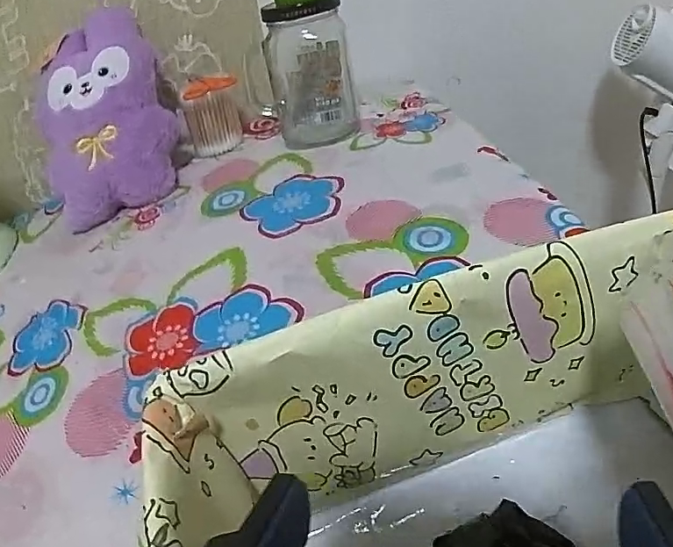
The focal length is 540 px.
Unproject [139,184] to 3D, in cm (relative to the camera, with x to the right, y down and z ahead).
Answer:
(-19.0, -8.6, 48.7)

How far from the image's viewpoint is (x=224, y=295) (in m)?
0.355

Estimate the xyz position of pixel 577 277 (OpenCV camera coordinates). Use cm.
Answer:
(8.0, 0.0, 16.7)

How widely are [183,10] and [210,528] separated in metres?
0.562

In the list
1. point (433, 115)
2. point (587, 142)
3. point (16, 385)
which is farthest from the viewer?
point (587, 142)

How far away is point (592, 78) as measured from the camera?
690 mm

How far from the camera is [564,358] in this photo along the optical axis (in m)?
0.184

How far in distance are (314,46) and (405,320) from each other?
0.374 meters

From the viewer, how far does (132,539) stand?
0.736 ft

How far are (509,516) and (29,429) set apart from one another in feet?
0.967

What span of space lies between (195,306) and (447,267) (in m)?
0.167

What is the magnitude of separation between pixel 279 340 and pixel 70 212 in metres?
0.423

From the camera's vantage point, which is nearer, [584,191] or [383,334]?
[383,334]

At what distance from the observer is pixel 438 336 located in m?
0.166

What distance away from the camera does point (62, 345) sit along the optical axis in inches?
14.12

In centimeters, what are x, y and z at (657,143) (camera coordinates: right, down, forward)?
(39.4, -17.8, 58.5)

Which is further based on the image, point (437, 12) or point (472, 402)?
point (437, 12)

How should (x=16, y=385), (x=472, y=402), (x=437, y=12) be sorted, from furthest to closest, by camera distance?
1. (x=437, y=12)
2. (x=16, y=385)
3. (x=472, y=402)

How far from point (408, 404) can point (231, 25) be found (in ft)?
1.736

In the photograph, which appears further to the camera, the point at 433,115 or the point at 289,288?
the point at 433,115

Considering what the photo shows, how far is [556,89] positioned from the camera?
27.13 inches

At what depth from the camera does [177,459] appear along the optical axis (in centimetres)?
13.8

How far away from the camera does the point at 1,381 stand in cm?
34.6
